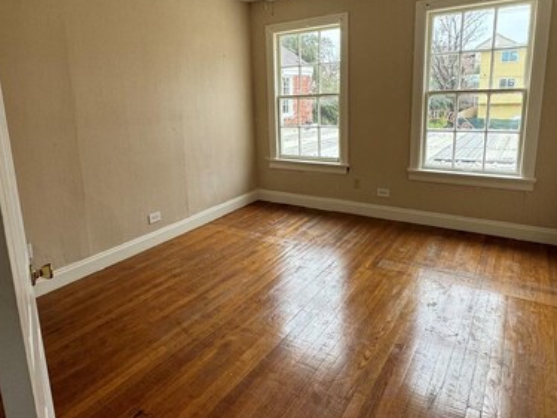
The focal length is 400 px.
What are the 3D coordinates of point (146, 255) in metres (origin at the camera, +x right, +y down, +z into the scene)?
(-1.21, 0.40, 3.63)

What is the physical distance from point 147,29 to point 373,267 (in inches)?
112

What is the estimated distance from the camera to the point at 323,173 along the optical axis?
4715 mm

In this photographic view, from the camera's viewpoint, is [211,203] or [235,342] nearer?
[235,342]

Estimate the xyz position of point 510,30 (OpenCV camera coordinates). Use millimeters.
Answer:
(1985, -1546, 3390)

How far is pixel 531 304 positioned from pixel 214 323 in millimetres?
2051

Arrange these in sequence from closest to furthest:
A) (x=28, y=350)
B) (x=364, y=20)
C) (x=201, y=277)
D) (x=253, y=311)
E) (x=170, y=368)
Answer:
(x=28, y=350), (x=170, y=368), (x=253, y=311), (x=201, y=277), (x=364, y=20)

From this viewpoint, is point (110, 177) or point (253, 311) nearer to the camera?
point (253, 311)

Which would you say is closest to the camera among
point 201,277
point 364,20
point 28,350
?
point 28,350

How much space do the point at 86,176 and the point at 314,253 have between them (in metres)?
2.02

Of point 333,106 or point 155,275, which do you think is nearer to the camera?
point 155,275

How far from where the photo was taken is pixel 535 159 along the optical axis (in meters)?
3.53

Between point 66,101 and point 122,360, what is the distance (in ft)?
6.30

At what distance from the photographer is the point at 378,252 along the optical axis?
11.7 ft

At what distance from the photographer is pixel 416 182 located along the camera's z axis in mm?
4165

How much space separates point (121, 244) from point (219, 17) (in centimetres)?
263

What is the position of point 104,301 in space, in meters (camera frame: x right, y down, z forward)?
(-1.24, 0.64, 2.85)

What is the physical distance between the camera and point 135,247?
363cm

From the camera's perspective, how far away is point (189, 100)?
158 inches

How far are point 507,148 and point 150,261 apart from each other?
132 inches

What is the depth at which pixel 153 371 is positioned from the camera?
7.08ft

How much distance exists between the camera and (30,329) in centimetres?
86

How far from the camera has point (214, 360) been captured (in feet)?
7.32
